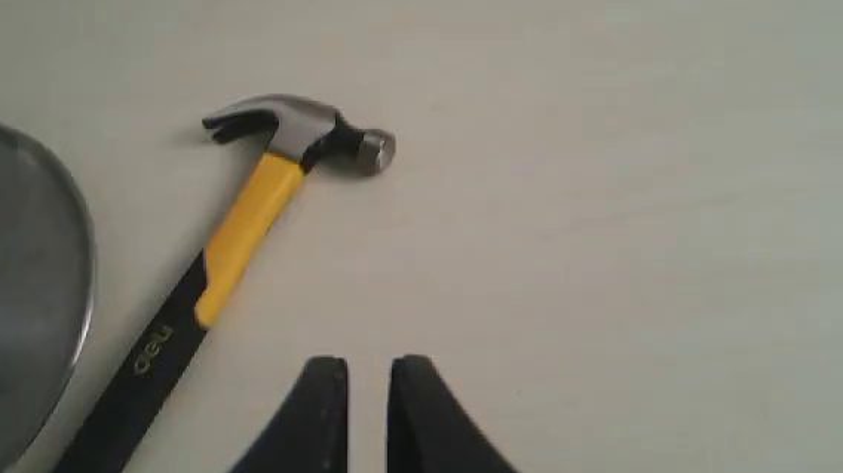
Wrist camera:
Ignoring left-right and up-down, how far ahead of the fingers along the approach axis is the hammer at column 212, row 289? ~237 millimetres.
